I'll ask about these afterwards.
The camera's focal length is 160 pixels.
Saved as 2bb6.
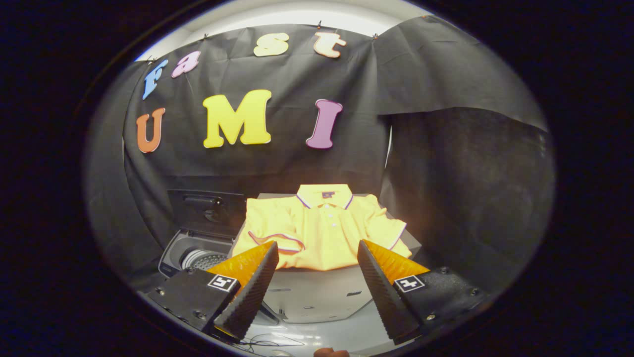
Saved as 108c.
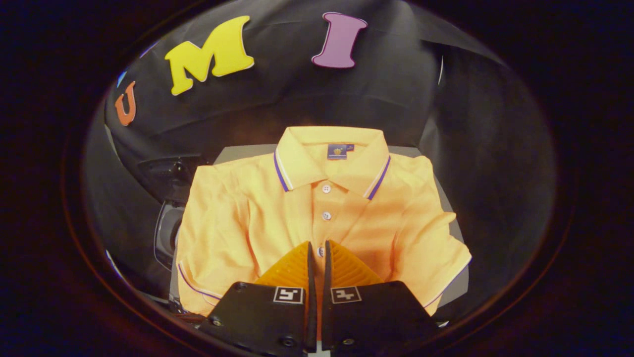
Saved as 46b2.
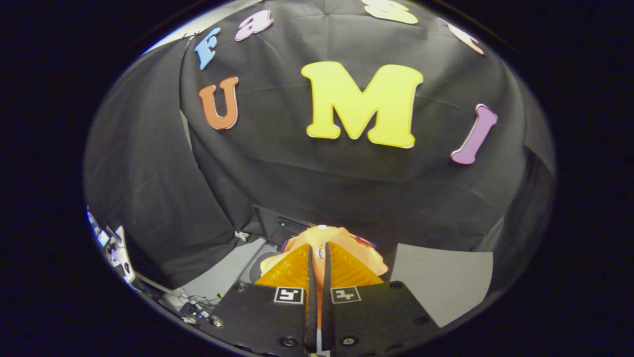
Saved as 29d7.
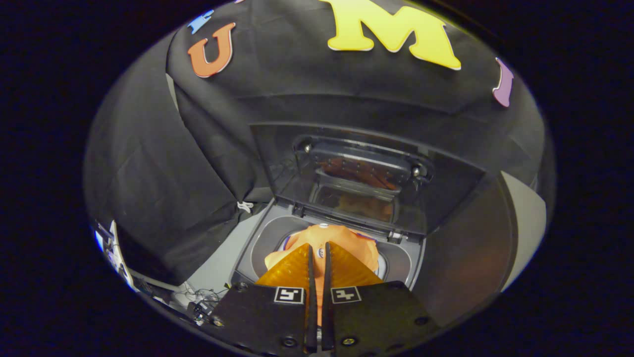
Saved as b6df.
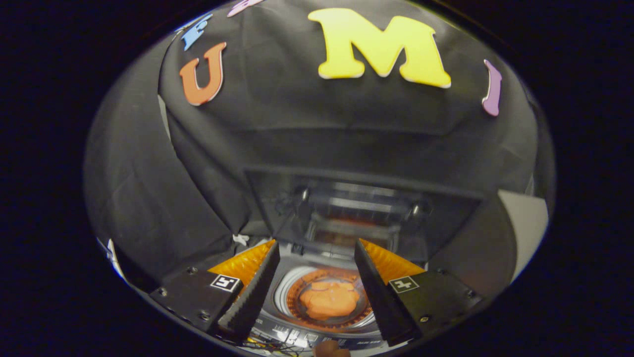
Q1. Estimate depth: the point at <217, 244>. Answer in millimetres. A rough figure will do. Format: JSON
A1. {"estimate_mm": 850}

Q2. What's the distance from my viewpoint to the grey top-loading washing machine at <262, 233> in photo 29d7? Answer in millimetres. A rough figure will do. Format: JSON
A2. {"estimate_mm": 314}

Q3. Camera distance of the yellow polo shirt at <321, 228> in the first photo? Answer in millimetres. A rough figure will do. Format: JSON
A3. {"estimate_mm": 308}

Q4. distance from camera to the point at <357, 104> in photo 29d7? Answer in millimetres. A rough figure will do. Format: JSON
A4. {"estimate_mm": 419}

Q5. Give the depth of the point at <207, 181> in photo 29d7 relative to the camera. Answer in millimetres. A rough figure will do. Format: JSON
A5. {"estimate_mm": 802}

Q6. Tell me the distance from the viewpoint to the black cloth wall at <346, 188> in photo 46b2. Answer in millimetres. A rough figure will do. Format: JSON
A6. {"estimate_mm": 659}

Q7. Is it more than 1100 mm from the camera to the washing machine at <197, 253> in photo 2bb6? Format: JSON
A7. {"estimate": false}

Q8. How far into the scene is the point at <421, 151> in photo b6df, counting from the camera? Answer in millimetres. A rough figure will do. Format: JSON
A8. {"estimate_mm": 425}

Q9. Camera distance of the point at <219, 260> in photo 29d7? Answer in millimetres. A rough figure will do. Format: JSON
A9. {"estimate_mm": 875}

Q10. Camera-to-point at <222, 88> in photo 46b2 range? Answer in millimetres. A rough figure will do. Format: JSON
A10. {"estimate_mm": 475}

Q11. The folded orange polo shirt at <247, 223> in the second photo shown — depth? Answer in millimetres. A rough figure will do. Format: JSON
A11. {"estimate_mm": 148}

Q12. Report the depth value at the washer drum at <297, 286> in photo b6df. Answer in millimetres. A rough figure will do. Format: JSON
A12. {"estimate_mm": 297}

